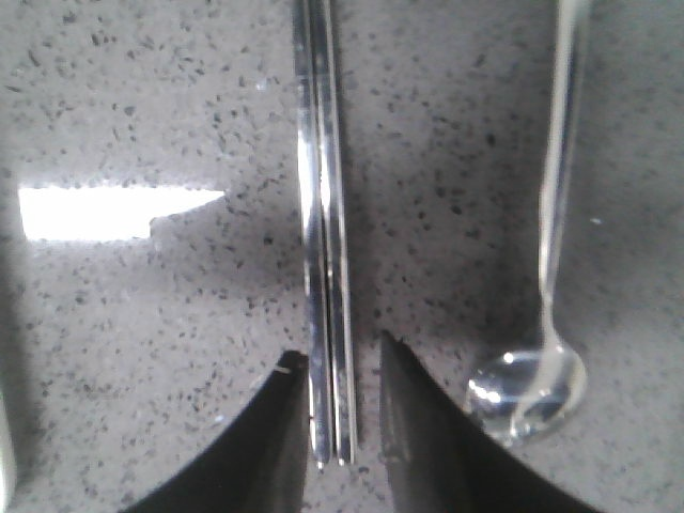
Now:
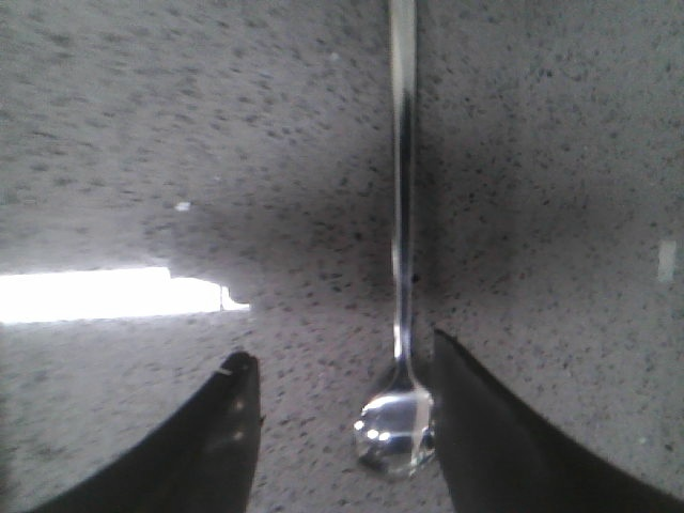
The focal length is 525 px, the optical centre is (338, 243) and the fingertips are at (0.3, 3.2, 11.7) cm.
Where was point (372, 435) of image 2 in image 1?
[481, 394]
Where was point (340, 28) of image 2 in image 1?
out of view
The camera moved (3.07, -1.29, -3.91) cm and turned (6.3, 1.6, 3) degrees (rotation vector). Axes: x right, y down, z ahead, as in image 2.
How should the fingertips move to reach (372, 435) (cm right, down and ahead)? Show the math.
In image 1: (481, 394)
Lens distortion: small
Without the rotation = (481, 394) rotated by (-6.3, -1.6, -3) degrees = (480, 450)
Shift in x = 480 - 372 = 108 px
Pixels from centre = 480 - 338 = 142 px
Depth = (focal length · move right - pixels from centre · move ahead) / shift = (525 · 3.07 - 142 · (-3.91)) / 108 = (1611.75 - (-555.22)) / 108 = 2166.97 / 108 = 20.1 cm
Right of the camera = (x - centre x) · depth / focal length = (372 - 338) · 20.1 / 525 = 1.3 cm
Down from the camera = (y - centre y) · depth / focal length = (435 - 243) · 20.1 / 525 = 7.4 cm
Offset = (right, down, depth) - fingertips = (1.3, 7.4, 20.1) - (0.3, 3.2, 11.7) = (1.0, 4.2, 8.4) cm
Is that point where the fingertips would close? no
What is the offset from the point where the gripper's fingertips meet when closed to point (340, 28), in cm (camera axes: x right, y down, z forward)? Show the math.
In image 1: out of view, so can't triangulate
Depth by eye ≈ 18.0 cm
Right of the camera = (x - centre x) · depth / focal length = (340 - 338) · 18.0 / 525 = 0.1 cm
Down from the camera = (y - centre y) · depth / focal length = (28 - 243) · 18.0 / 525 = -7.4 cm
Offset = (right, down, depth) - fingertips = (0.1, -7.4, 18.0) - (0.3, 3.2, 11.7) = (-0.2, -10.6, 6.3) cm
Is that point where the fingertips would close? no
